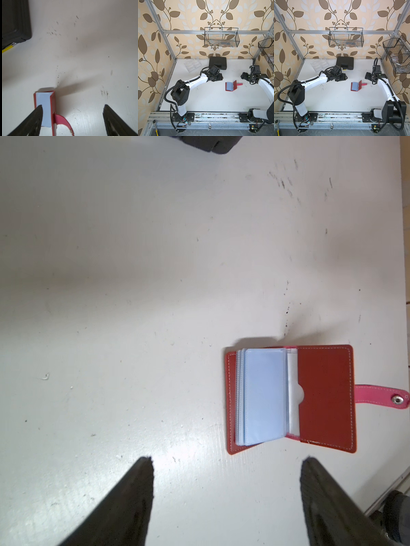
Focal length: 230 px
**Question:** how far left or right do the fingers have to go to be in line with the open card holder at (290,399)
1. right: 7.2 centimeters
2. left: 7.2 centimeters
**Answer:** 1. right: 7.2 centimeters

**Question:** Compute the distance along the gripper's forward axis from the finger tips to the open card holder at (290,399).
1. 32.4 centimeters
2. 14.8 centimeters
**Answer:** 2. 14.8 centimeters

